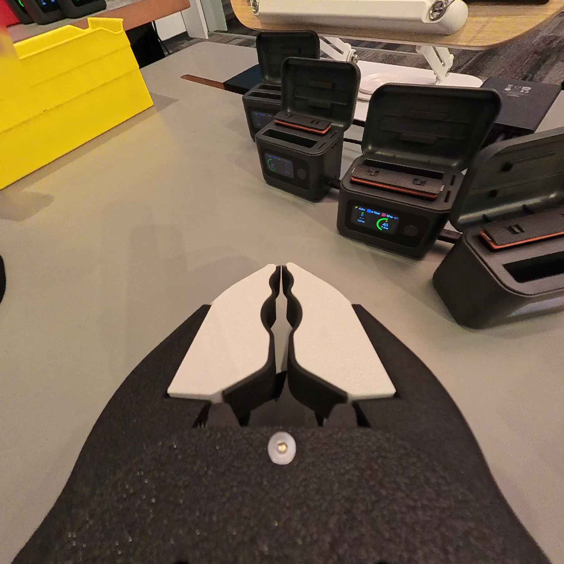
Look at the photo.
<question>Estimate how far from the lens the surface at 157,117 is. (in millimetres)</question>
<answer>About 393 mm</answer>
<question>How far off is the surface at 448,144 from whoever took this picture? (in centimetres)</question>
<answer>About 16.4 cm</answer>
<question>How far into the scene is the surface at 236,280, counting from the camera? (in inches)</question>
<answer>About 7.8 in</answer>
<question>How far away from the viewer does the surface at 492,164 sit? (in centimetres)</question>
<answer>About 11.9 cm</answer>
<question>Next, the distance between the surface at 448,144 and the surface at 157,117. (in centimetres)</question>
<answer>About 43.3 cm</answer>
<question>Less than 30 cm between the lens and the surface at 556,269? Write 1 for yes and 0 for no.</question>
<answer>1</answer>
